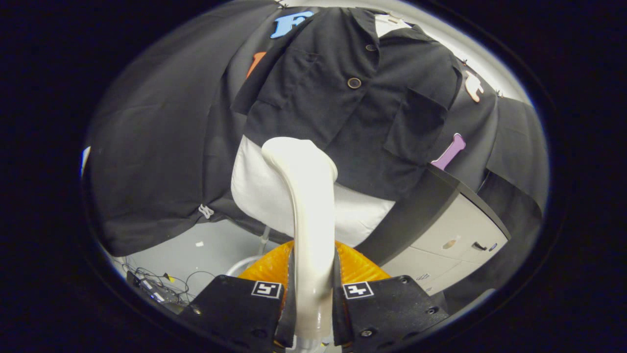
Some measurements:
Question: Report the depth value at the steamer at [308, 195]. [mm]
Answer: 131 mm

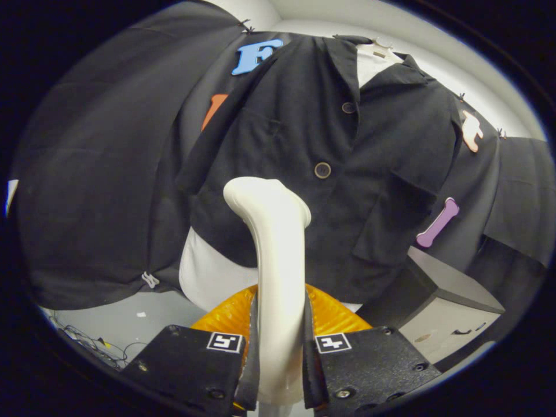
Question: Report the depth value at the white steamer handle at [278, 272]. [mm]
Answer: 114 mm

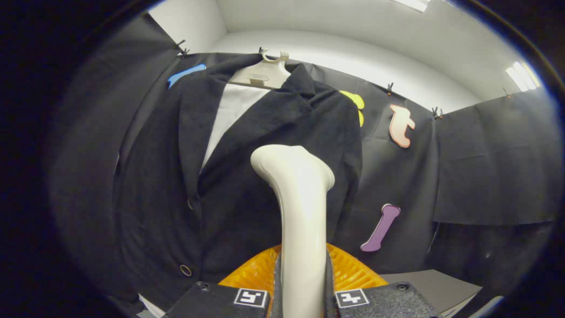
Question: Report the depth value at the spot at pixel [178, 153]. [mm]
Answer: 228 mm

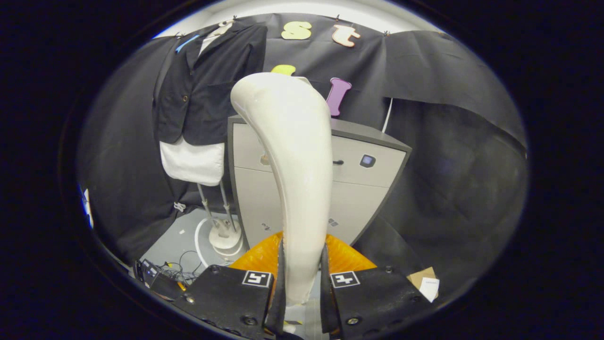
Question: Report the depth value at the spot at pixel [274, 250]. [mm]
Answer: 100 mm

